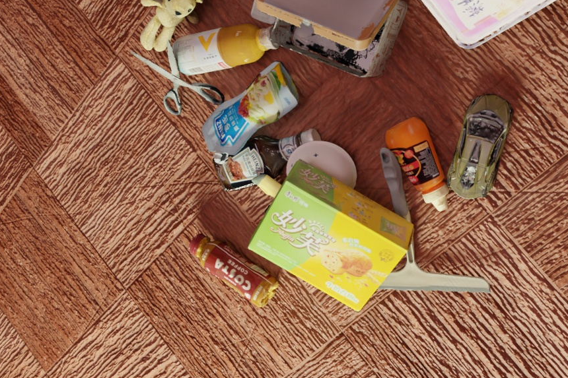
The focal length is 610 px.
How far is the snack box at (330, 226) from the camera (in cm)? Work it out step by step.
Edges: (272, 201), (392, 270)
Physical span ≈ 21.3 cm
Span in pixels = √((392 - 272)² + (270 - 201)²) = 138 px
Depth = focal length × physical span / span in pixels = 610 × 21.3 / 138 = 94.2 cm
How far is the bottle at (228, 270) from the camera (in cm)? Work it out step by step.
Edges: (192, 239), (272, 297)
Physical span ≈ 17.8 cm
Span in pixels = √((272 - 192)² + (297 - 239)²) = 99 px
Depth = focal length × physical span / span in pixels = 610 × 17.8 / 99 = 109.7 cm
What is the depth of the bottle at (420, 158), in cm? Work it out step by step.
Edges: (399, 122), (443, 210)
Physical span ≈ 15.0 cm
Span in pixels = √((443 - 399)² + (210 - 122)²) = 98 px
Depth = focal length × physical span / span in pixels = 610 × 15.0 / 98 = 93.4 cm
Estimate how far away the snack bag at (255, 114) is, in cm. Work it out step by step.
Edges: (206, 145), (292, 78)
Physical span ≈ 18.4 cm
Span in pixels = √((292 - 206)² + (145 - 78)²) = 109 px
Depth = focal length × physical span / span in pixels = 610 × 18.4 / 109 = 103.0 cm
